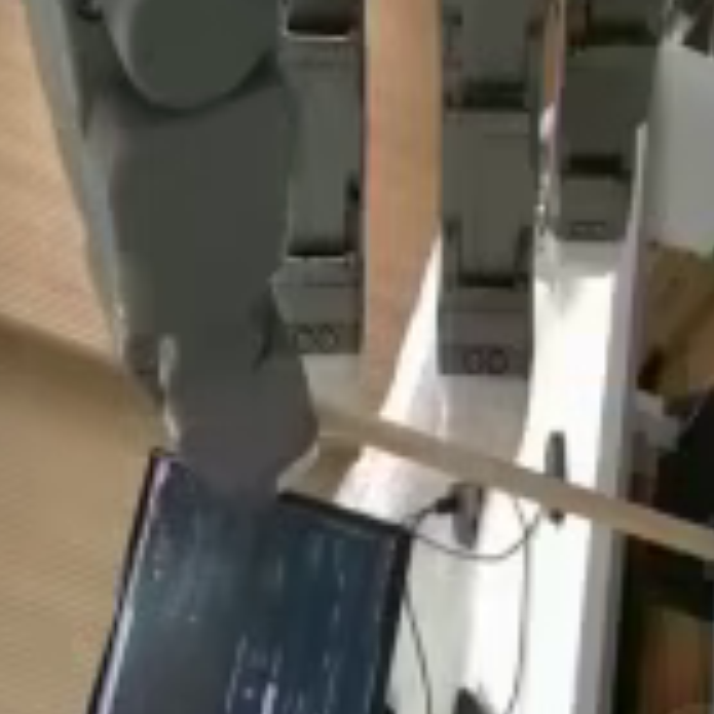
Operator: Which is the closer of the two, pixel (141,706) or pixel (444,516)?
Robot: Pixel (141,706)
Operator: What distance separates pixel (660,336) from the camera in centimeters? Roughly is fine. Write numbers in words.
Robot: Two hundred eight centimetres
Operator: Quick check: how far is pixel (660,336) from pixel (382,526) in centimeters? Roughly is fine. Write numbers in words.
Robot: One hundred fifty-five centimetres
